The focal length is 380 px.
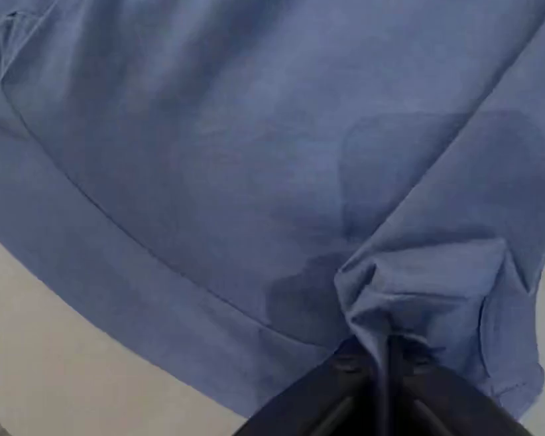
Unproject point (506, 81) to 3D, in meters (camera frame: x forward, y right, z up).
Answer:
(0.097, 0.072, 0.043)

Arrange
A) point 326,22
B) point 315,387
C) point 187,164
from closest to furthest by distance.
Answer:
1. point 315,387
2. point 326,22
3. point 187,164

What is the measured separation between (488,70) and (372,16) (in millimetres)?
42

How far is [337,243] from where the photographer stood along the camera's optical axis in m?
0.12

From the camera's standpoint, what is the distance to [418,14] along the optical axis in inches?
4.07

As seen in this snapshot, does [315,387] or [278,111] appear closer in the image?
[315,387]

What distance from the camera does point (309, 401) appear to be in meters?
0.08

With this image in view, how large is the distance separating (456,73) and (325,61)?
43mm

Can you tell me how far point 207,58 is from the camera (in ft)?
0.41

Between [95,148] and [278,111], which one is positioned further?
[95,148]

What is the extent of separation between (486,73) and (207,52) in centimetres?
9.6

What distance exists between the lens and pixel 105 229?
0.15m

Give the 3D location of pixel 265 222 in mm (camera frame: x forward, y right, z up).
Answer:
(127, -2, -2)

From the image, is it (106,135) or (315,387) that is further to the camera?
(106,135)

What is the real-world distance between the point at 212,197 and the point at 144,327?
0.06 m

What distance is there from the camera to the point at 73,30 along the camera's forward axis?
140 mm

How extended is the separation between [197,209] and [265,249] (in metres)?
0.03

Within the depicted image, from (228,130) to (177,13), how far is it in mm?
50

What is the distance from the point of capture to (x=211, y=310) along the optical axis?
0.14 metres

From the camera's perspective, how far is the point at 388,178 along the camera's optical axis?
0.11 meters

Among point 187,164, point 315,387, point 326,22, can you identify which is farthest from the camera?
point 187,164

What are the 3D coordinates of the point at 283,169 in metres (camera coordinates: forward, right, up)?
(0.121, 0.003, 0.015)

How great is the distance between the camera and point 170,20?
12.8cm
